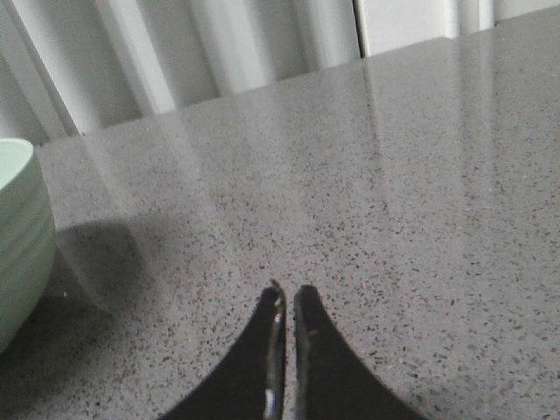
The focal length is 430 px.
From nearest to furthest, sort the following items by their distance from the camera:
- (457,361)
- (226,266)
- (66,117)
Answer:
(457,361) < (226,266) < (66,117)

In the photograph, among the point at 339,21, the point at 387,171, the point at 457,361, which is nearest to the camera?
the point at 457,361

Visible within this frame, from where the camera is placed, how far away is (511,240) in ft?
0.763

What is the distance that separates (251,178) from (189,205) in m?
0.058

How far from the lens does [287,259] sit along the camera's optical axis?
0.265 metres

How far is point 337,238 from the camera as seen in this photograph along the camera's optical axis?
0.271m

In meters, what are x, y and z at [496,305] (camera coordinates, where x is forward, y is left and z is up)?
(0.199, -0.098, -0.048)

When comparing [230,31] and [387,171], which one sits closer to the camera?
[387,171]

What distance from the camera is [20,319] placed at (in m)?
0.233

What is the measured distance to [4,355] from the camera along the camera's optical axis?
25.0cm

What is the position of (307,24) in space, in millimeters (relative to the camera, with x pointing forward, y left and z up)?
(610, -34, 250)

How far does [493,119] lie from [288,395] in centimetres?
33.8

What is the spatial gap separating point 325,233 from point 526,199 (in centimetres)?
12.2

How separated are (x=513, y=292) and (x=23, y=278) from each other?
24.4 cm

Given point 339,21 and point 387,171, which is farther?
point 339,21

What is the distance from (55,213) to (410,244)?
33.2 cm

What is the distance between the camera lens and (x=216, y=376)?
0.241 feet

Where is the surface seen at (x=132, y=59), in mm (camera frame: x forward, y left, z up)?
(615, 215, 201)

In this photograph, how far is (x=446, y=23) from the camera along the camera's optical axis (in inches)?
23.80

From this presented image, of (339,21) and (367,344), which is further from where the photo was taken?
(339,21)

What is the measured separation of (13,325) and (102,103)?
19.12 inches

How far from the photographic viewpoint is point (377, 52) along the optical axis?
2.049ft

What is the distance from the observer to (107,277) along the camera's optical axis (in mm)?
295
